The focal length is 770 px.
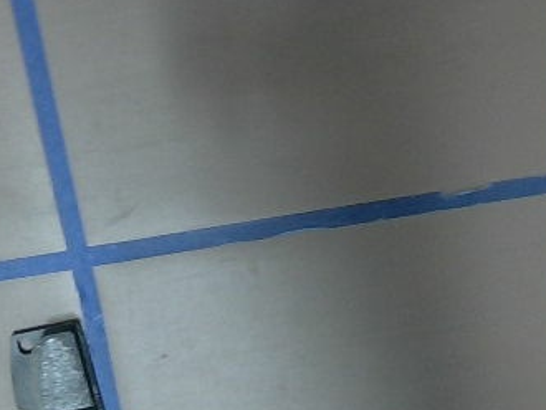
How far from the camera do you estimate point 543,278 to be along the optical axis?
0.392 meters

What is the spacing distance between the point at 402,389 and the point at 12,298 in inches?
8.02

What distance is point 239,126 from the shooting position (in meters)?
0.357

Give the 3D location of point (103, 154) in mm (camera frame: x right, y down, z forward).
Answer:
(-79, -24, 354)

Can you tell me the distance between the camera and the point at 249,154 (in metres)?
0.361

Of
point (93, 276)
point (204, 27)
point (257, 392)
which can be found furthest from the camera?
point (257, 392)

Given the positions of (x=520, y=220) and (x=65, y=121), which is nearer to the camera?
(x=65, y=121)

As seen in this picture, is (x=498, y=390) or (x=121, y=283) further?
(x=498, y=390)

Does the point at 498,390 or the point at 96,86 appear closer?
the point at 96,86

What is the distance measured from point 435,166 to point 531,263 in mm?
72

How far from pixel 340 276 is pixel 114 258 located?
11.1 centimetres

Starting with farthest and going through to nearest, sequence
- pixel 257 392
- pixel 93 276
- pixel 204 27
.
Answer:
pixel 257 392, pixel 93 276, pixel 204 27

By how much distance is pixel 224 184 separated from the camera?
36.3cm

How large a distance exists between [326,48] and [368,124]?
4.1cm

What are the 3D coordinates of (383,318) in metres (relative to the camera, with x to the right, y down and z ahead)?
(0.055, 0.057, 0.389)

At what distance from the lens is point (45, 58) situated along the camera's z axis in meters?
0.340

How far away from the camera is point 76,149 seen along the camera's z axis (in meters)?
0.352

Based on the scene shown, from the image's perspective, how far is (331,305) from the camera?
0.385 meters

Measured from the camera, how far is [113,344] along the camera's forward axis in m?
0.380

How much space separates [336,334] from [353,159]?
0.090 m

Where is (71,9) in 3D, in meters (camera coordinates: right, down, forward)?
(-0.089, -0.087, 0.336)

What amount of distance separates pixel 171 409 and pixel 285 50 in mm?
190

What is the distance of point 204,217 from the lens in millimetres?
367
